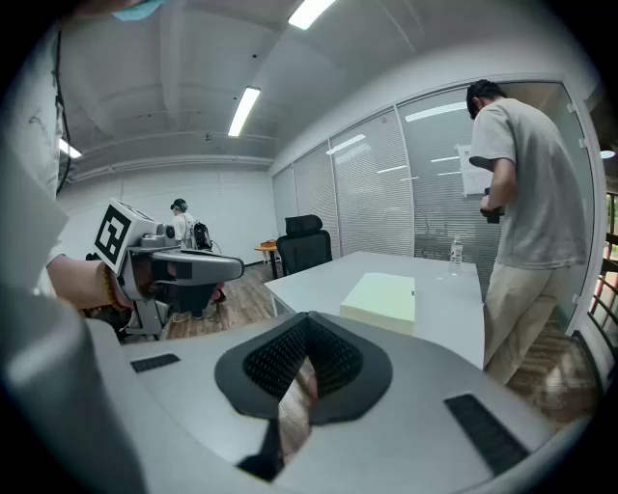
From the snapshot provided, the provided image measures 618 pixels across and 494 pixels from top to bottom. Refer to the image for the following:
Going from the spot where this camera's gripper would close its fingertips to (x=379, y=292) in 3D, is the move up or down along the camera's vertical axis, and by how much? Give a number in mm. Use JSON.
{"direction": "down", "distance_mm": 133}

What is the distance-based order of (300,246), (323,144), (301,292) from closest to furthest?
(301,292)
(300,246)
(323,144)

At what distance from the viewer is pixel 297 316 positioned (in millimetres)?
100

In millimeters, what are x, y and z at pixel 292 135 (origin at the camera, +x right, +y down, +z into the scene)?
(-363, -2384, 2729)

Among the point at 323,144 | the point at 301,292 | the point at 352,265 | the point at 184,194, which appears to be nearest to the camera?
the point at 301,292

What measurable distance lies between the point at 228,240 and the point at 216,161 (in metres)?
1.95

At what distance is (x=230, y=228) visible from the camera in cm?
343.7

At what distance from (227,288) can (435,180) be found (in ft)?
11.44

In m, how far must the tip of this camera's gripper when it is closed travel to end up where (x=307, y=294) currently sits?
0.61

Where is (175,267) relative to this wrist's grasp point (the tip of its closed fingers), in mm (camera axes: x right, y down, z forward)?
(-142, -28, 22)

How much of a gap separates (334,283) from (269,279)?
232.0 cm

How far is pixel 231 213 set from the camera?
3.43m

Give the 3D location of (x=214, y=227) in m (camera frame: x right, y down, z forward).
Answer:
(-2.317, -0.441, 3.230)

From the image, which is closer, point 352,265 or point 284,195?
point 352,265

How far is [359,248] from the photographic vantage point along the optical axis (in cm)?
199.7

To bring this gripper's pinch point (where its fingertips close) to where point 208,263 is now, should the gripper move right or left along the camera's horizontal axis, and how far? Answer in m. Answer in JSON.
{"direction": "left", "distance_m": 0.105}

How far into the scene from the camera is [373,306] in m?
0.44

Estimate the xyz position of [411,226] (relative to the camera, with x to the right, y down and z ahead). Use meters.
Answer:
(1.115, -0.204, 1.385)

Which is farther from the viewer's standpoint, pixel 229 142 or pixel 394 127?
pixel 229 142

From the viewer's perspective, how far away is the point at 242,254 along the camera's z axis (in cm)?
365.9

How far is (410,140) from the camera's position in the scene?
117.0 centimetres

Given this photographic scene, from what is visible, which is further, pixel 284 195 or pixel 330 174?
pixel 284 195

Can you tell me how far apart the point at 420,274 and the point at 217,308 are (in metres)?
2.42

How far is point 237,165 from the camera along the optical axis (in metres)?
3.39

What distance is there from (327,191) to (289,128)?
1951 millimetres

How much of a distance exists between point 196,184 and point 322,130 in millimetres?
3107

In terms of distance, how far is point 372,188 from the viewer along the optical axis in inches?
66.16
